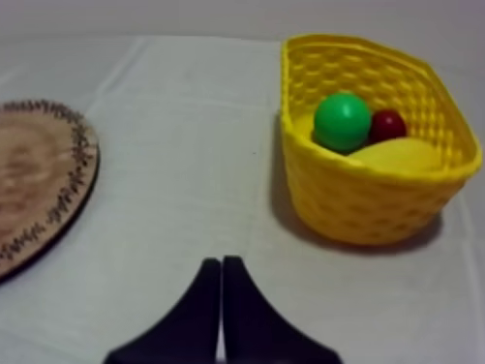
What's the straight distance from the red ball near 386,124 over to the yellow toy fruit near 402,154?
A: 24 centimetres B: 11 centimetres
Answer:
B
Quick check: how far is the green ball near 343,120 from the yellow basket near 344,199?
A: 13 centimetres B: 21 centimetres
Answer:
A
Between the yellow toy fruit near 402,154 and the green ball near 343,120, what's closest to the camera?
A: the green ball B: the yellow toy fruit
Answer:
B
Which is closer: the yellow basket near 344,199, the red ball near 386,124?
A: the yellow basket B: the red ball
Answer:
A
